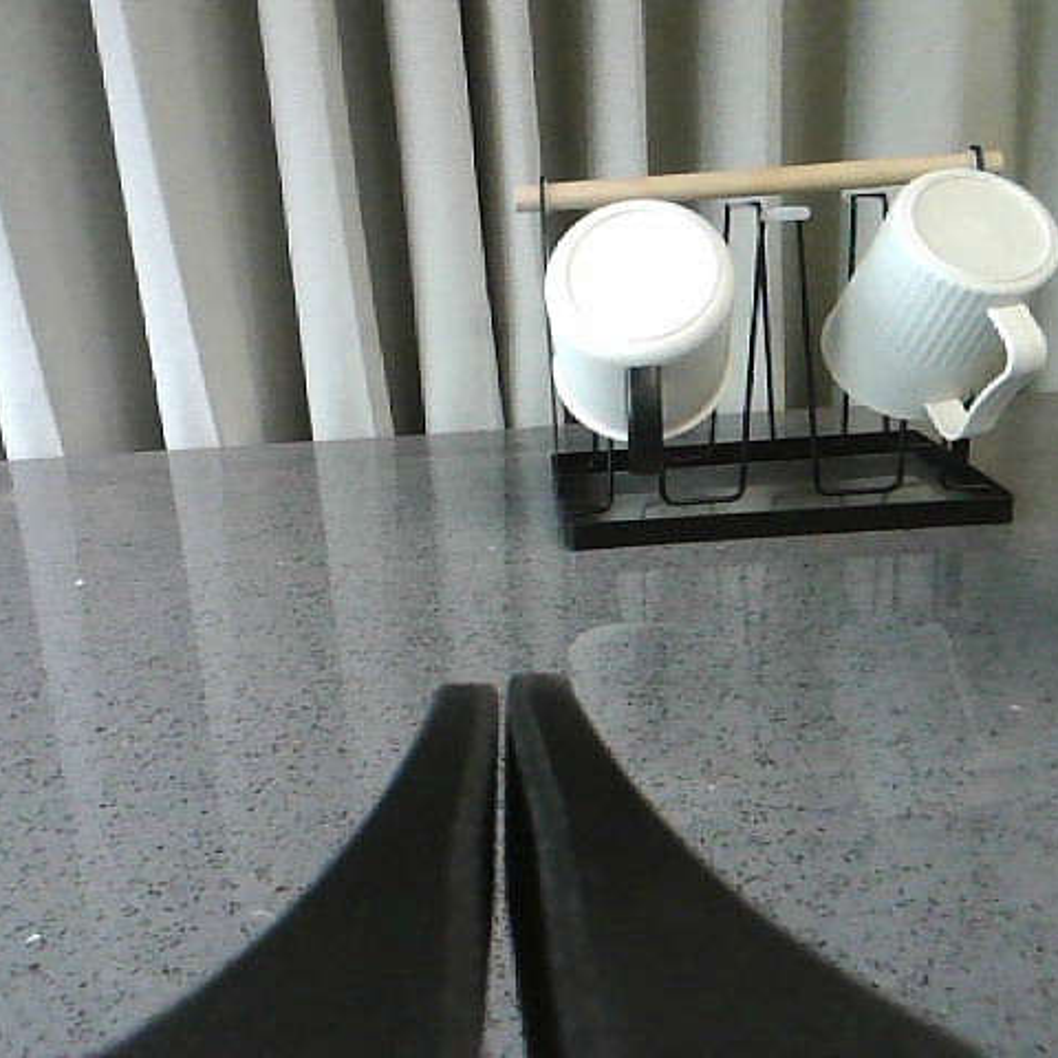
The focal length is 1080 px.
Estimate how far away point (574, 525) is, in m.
0.539
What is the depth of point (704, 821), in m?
0.329
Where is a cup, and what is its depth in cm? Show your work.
Pixel: (966, 243)
Opposite edges: (867, 253), (1045, 354)
Size in the image = √((1045 − 867)² + (354 − 253)²) = 205 px
True size ≈ 9.0 cm
Distance = focal length × true size ÷ size in the image = 1080 × 9.0 ÷ 205 = 47.4 cm
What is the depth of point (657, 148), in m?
0.728
